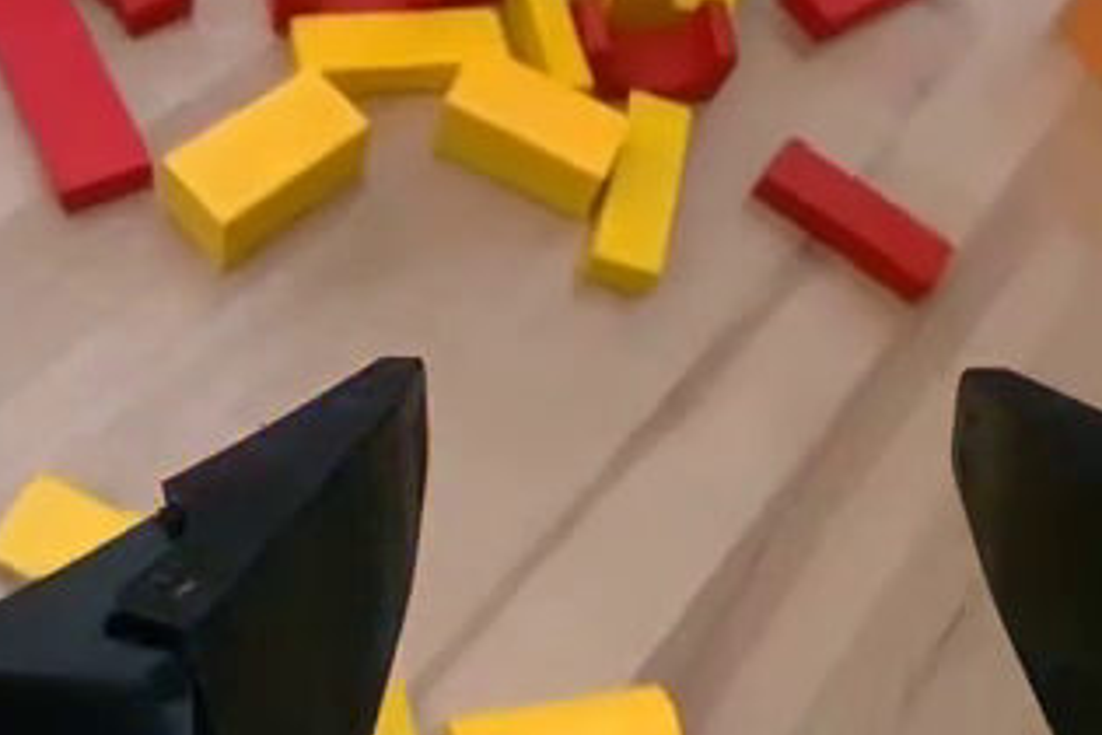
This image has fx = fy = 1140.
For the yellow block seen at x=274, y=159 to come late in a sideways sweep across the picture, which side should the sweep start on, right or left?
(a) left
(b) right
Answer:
b
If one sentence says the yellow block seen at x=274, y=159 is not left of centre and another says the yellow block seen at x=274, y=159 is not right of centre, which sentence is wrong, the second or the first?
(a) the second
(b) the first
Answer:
b
